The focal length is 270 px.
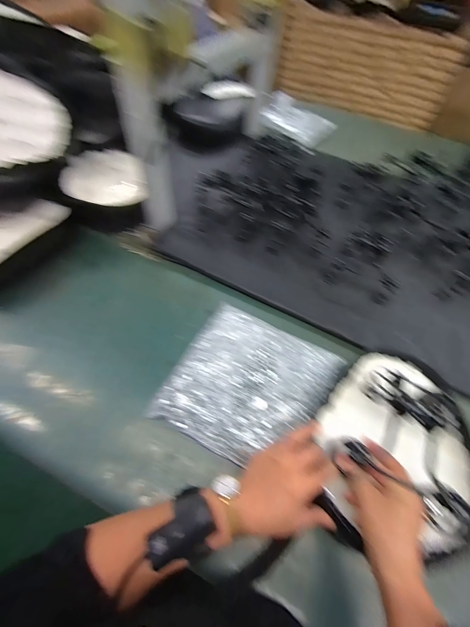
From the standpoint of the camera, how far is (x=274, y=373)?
0.46 metres

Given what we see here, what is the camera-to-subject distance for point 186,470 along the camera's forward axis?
1.296ft

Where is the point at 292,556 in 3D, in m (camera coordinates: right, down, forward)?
(0.092, 0.385, 0.428)

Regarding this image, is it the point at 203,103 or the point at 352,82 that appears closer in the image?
the point at 203,103

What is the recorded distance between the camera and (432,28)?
1.43m

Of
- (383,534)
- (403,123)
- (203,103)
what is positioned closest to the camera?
(383,534)

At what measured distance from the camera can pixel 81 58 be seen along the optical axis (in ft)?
2.35

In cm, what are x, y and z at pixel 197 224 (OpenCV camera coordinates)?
(-9.2, -21.5, 65.5)

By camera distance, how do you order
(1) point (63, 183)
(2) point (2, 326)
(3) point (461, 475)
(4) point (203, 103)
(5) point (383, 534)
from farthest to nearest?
1. (4) point (203, 103)
2. (1) point (63, 183)
3. (2) point (2, 326)
4. (3) point (461, 475)
5. (5) point (383, 534)

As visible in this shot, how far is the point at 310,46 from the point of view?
157.2 centimetres

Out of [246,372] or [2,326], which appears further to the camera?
[2,326]

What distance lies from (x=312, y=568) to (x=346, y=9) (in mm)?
2303

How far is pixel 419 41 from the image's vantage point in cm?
141.3

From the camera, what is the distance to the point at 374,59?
5.037 ft

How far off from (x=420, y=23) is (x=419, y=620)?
7.641 feet

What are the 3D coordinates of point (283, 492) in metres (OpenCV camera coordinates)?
(0.057, 0.210, 0.316)

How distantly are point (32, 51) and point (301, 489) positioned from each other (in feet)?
3.53

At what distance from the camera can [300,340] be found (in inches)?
19.95

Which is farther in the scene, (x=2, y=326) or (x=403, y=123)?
(x=403, y=123)

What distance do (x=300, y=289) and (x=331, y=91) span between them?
1.77 metres

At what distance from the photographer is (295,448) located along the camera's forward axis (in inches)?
13.60

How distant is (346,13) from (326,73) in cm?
25.1

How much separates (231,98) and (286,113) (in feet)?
0.77
